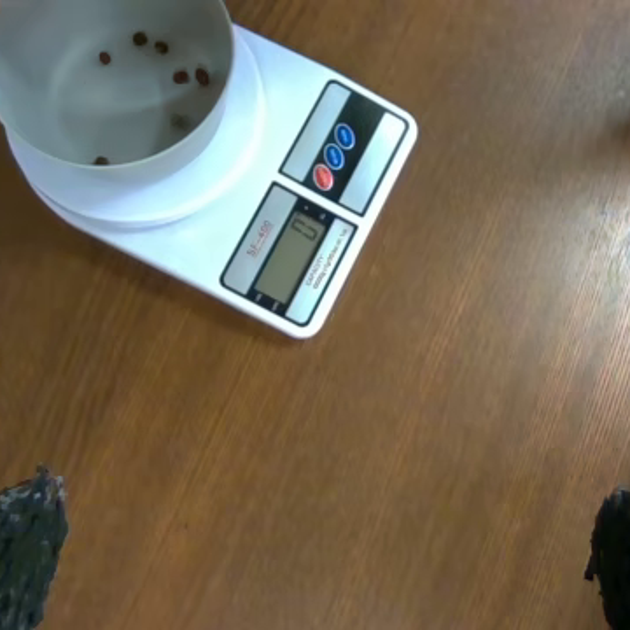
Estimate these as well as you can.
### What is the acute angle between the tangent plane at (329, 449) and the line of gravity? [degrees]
90

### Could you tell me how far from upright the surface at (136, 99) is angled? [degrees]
89

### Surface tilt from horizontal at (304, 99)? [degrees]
5

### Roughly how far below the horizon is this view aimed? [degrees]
80

